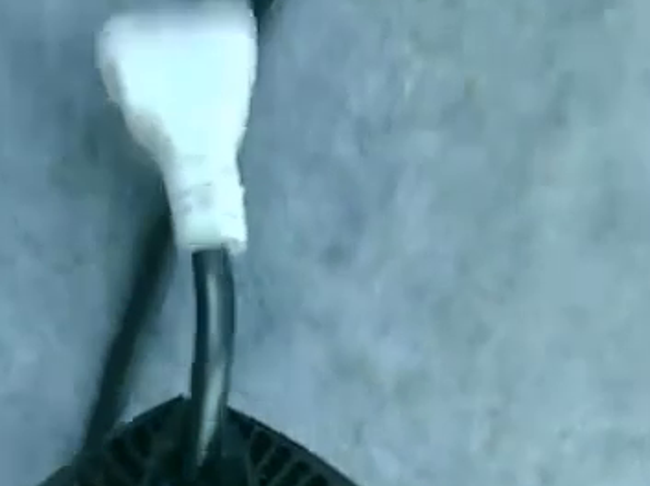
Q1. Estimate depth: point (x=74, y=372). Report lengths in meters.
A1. about 0.136 m

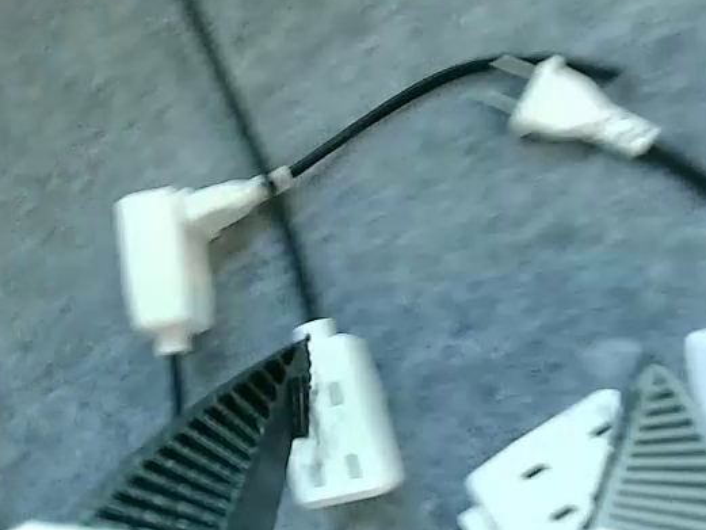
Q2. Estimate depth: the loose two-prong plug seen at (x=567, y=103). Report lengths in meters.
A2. about 0.220 m

